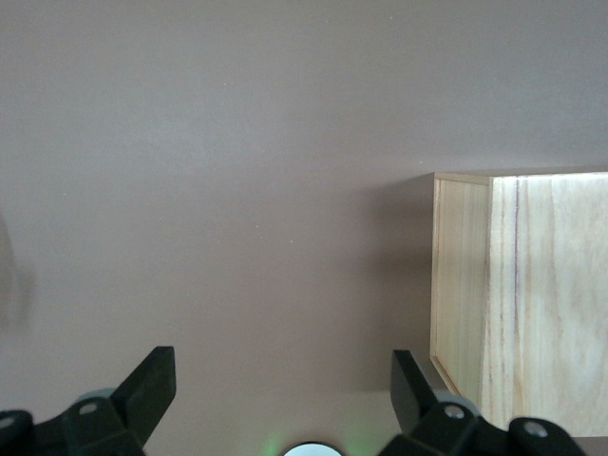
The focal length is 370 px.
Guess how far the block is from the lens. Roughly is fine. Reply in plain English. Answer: It's 45 cm away.
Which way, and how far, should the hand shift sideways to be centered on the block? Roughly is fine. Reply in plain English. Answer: I'd say 27 cm to the right.
